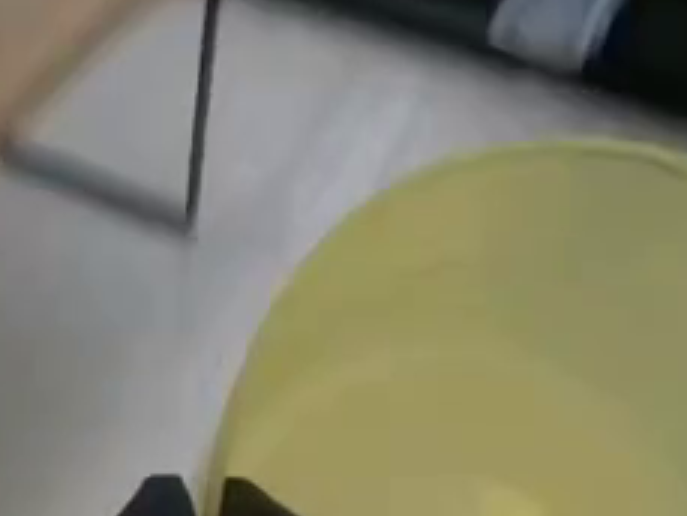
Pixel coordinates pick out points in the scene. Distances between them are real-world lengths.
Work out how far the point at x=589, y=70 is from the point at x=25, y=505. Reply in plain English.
It's about 0.390 m.
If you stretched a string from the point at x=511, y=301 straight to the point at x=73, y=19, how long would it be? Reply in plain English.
About 0.191 m, straight-line.
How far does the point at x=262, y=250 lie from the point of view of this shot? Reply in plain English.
The camera is 0.464 m from the point at x=262, y=250.
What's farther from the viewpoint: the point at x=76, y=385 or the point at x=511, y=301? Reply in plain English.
The point at x=76, y=385 is deeper.
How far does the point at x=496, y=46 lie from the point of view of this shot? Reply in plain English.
0.586 m from the camera.
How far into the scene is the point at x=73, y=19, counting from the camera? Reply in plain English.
Roughly 0.292 m from the viewpoint.
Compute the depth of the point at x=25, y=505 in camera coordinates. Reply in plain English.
It's about 0.339 m away.
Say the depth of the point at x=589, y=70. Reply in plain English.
That's 0.578 m.
